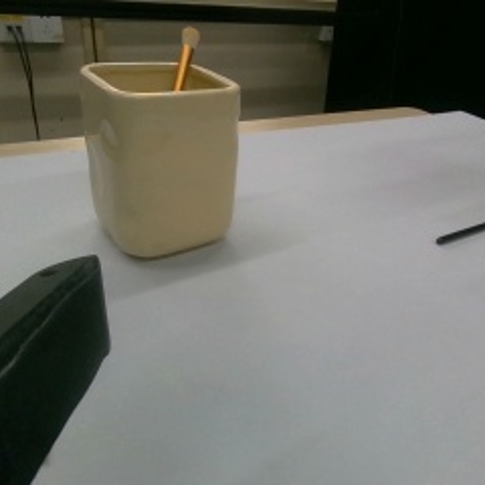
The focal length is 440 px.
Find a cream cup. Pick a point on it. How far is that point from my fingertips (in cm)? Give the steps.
Where the fingertips would meet: pixel (307, 271), depth ≈ 11.4 cm
Cream cup: pixel (162, 156), depth ≈ 25.4 cm
Ahead = object depth - fingertip depth = 25.4 - 11.4 = 14.0 cm
Right of the fingertips ≈ -7.2 cm
Down from the fingertips ≈ -5.7 cm
Straight-line distance = √(ahead² + right² + down²) = √(14.0² + (-7.2)² + (-5.7)²) = 16.7 cm
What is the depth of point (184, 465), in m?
0.178
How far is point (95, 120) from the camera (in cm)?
26.2
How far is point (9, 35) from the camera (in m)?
1.196
